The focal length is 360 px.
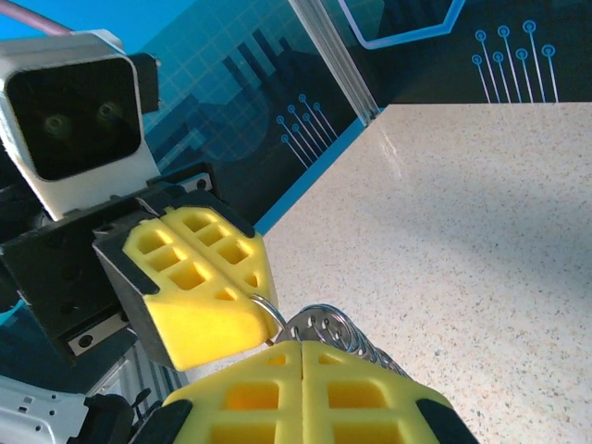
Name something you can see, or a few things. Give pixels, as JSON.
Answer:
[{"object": "keyring", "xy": [269, 306]}]

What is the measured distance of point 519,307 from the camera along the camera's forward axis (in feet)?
1.241

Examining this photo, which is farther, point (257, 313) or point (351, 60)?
point (351, 60)

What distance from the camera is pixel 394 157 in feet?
2.261

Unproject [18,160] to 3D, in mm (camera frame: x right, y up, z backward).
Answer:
(-100, 23, -129)

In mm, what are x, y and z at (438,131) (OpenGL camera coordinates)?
(260, 172, -662)

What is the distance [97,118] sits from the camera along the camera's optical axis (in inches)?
5.17

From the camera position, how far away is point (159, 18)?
2.130ft

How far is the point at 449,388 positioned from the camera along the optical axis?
0.366 metres

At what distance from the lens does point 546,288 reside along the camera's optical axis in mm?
377

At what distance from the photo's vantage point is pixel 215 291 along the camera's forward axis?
12.1cm

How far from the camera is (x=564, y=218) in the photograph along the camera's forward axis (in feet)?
1.359

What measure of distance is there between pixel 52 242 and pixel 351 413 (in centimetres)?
13.1

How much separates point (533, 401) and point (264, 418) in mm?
361

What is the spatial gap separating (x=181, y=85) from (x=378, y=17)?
39.4cm

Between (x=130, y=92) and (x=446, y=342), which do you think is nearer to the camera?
(x=130, y=92)

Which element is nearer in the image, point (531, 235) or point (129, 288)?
point (129, 288)

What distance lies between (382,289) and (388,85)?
0.505 m
